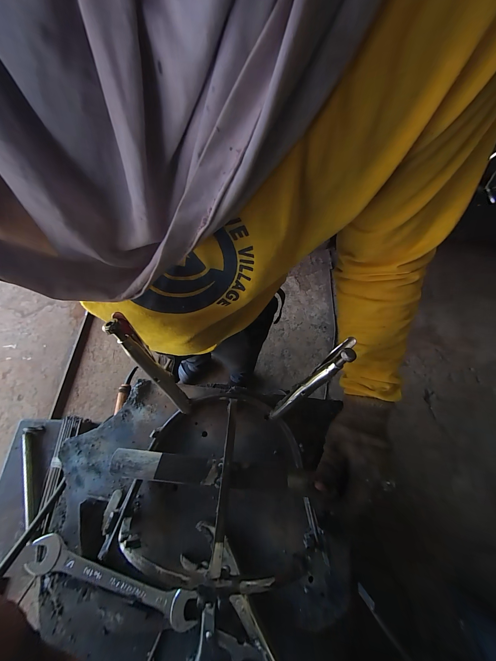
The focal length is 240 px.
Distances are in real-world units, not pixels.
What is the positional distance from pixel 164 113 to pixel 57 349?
1.472 m

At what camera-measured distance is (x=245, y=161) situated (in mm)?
130

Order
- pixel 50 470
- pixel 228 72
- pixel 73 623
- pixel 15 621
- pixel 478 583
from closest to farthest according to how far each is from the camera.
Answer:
pixel 228 72
pixel 15 621
pixel 73 623
pixel 50 470
pixel 478 583

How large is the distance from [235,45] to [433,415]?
152.1 cm

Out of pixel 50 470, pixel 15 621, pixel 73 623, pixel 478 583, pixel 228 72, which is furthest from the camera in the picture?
pixel 478 583

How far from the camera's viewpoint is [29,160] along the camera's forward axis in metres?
0.133

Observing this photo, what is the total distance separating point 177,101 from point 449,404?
1573 mm

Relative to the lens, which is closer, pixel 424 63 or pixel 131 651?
pixel 424 63

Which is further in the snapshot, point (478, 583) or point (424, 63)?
point (478, 583)

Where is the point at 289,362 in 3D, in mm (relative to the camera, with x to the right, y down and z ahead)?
(223, 172, 1282)

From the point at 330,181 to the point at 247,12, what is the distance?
0.326ft

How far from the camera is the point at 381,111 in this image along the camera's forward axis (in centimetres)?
13.8

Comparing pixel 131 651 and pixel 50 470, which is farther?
pixel 50 470

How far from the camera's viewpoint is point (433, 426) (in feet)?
3.841

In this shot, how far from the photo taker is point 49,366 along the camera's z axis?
1.237 metres

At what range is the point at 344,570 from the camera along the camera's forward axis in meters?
0.320

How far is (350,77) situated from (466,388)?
1607mm

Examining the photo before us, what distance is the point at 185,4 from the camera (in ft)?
0.316

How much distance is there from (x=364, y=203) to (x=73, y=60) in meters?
0.194

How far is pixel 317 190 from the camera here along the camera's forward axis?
178 millimetres

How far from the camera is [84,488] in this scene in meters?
0.332

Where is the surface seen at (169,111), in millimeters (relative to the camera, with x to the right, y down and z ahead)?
(-41, -115, 127)

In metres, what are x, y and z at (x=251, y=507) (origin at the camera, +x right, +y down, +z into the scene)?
(0.005, 0.250, 0.341)
